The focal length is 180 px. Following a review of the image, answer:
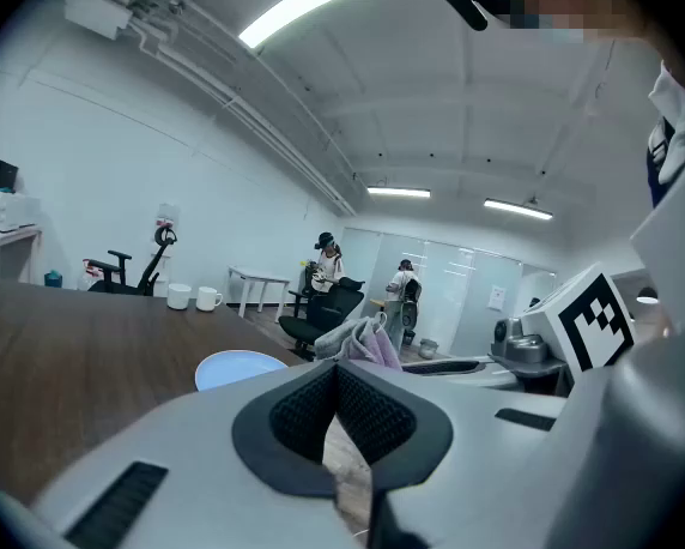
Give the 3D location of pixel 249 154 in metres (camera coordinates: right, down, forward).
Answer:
(-1.556, -2.066, 2.532)

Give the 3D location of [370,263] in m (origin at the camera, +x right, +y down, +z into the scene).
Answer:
(0.773, -0.313, 4.936)

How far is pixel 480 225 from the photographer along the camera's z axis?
4012 mm

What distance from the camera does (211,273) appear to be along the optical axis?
2.41 metres

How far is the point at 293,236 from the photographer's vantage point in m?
3.94

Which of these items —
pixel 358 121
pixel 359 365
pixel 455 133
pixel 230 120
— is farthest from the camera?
pixel 358 121

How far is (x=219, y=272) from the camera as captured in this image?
8.318 ft

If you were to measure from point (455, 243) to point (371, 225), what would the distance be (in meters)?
2.35

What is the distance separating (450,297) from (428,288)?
59.4cm

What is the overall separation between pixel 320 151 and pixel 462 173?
304.4 centimetres

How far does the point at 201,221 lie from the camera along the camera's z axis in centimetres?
213.4

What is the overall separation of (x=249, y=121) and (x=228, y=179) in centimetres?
95.2

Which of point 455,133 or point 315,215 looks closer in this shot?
point 455,133

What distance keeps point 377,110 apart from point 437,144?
129.8 cm

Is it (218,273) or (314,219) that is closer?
(218,273)

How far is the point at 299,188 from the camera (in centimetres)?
383.7

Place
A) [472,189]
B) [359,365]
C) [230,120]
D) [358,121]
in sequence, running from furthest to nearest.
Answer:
[472,189] > [358,121] > [230,120] > [359,365]

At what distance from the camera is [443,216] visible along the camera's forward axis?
4.45 metres

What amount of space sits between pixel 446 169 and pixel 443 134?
77.4cm

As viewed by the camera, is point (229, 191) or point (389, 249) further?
point (389, 249)

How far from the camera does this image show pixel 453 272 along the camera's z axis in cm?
411.1

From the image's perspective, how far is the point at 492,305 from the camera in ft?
11.70

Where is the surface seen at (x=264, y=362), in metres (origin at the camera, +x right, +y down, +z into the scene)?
(-0.233, 0.266, 0.484)
